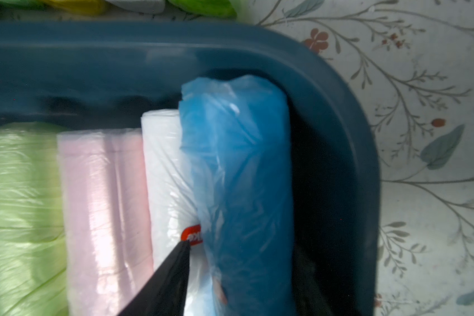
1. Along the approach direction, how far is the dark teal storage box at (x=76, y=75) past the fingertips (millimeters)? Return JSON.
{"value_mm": 30}
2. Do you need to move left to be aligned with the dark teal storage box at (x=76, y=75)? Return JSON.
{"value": true}
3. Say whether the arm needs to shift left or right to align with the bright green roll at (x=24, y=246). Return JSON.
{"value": "left"}
